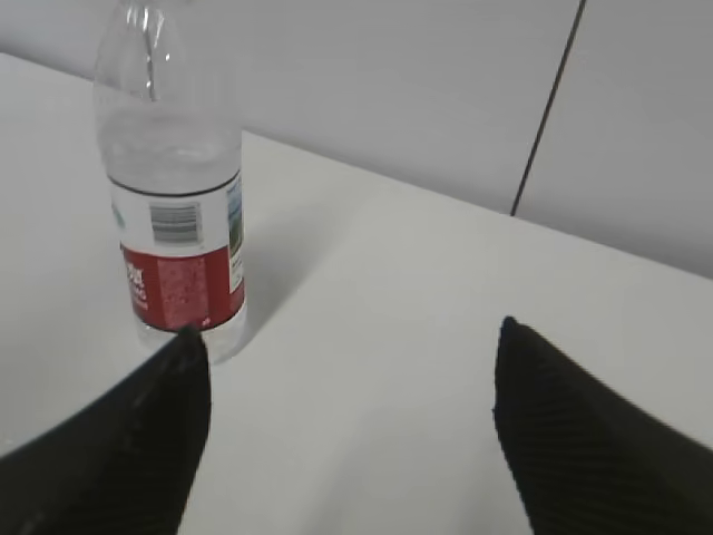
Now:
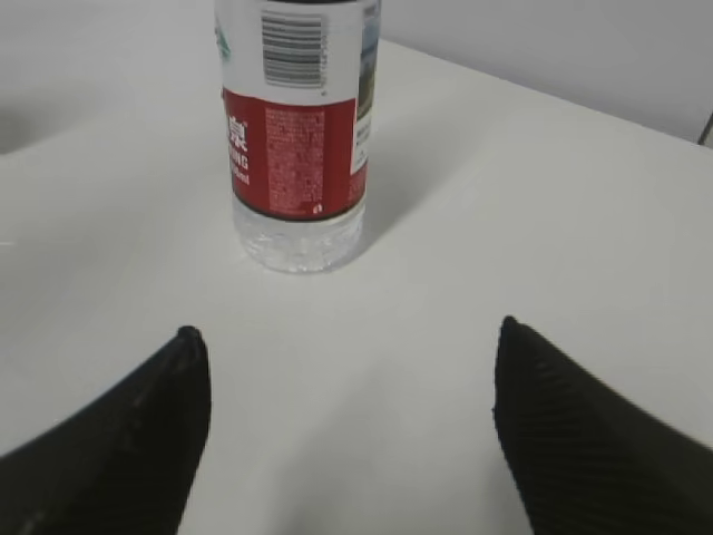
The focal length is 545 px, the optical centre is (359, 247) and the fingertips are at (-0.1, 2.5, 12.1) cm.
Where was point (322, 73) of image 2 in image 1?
[199, 235]
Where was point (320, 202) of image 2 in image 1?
[207, 316]
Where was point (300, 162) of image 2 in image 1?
[187, 292]
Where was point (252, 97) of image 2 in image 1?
[146, 253]
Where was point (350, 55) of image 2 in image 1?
[219, 220]
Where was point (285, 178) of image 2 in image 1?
[177, 305]
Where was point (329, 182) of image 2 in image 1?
[213, 302]
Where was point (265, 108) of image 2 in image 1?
[157, 260]
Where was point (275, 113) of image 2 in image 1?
[165, 263]
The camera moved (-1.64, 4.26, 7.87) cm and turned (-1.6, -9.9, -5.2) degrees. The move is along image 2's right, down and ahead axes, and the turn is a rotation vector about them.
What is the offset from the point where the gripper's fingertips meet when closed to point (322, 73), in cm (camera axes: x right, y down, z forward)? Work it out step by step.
Match in image 1: (199, 235)
Lens distortion: small
Without the rotation = (199, 235) rotated by (1.6, 9.9, 5.2) degrees = (299, 211)
Shift in y = 211 − 73 = 138 px
Pixels from centre = 211 − 247 = -36 px
Depth = (focal length × move down − pixels from centre × move ahead) ÷ shift = (545 × 4.26 − (-36) × 7.87) ÷ 138 = (2321.7 − (-283.32)) ÷ 138 = 2605.02 ÷ 138 = 18.9 cm
Right of the camera = (x − centre x) × depth ÷ focal length = (322 − 359) × 18.9 ÷ 545 = -1.3 cm
Down from the camera = (y − centre y) × depth ÷ focal length = (73 − 247) × 18.9 ÷ 545 = -6.0 cm
From the fingertips = (right, down, depth) − fingertips = (-1.3, -6.0, 18.9) − (-0.1, 2.5, 12.1) = (-1.2, -8.5, 6.8) cm
Would closing now pinch that exact spot? no
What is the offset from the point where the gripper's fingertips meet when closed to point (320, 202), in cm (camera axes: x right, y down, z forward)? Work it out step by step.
Match in image 1: (207, 316)
Lens distortion: small
Without the rotation = (207, 316) rotated by (1.6, 9.9, 5.2) degrees = (300, 289)
Shift in y = 289 − 202 = 87 px
Pixels from centre = 289 − 247 = 42 px
Depth = (focal length × move down − pixels from centre × move ahead) ÷ shift = (545 × 4.26 − 42 × 7.87) ÷ 87 = (2321.7 − 330.54) ÷ 87 = 1991.16 ÷ 87 = 22.9 cm
Right of the camera = (x − centre x) × depth ÷ focal length = (320 − 359) × 22.9 ÷ 545 = -1.6 cm
Down from the camera = (y − centre y) × depth ÷ focal length = (202 − 247) × 22.9 ÷ 545 = -1.9 cm
From the fingertips = (right, down, depth) − fingertips = (-1.6, -1.9, 22.9) − (-0.1, 2.5, 12.1) = (-1.5, -4.4, 10.8) cm
Would closing now pinch that exact spot? no
